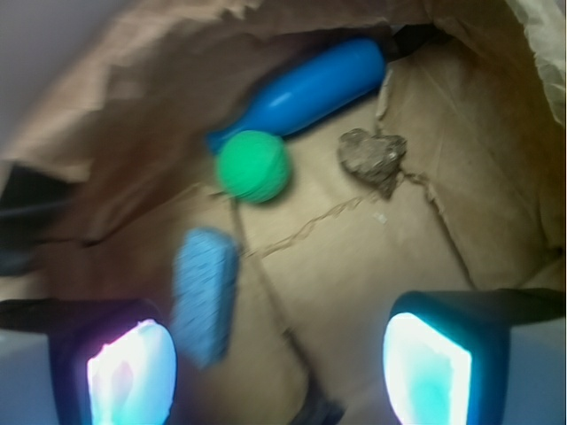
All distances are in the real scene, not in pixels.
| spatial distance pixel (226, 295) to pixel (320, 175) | 8.9 centimeters |
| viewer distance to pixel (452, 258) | 16.1 centimeters |
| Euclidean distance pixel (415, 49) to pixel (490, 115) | 6.0 centimeters |
